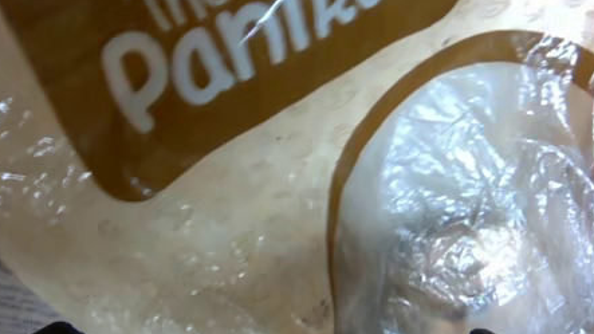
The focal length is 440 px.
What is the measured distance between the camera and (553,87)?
11.1 centimetres

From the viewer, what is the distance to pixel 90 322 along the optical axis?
0.323 ft

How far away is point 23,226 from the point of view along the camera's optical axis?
8.9cm

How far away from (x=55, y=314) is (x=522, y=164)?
0.12 m

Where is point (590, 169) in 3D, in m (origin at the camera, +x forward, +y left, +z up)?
(0.123, -0.080, -0.001)

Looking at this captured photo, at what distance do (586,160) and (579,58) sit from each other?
0.093ft

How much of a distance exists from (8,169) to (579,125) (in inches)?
5.34

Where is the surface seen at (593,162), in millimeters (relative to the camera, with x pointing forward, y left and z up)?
(123, -80, 1)

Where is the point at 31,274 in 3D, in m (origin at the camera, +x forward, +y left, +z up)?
(0.094, 0.061, -0.024)

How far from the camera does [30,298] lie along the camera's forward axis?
98 mm

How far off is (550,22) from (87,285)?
0.400 feet

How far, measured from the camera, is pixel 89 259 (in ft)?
0.31

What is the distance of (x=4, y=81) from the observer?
0.266 ft

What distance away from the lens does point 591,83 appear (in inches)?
4.48

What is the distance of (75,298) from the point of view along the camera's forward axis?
97 millimetres

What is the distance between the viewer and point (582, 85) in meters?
0.11

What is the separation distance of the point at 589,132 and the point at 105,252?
125 millimetres
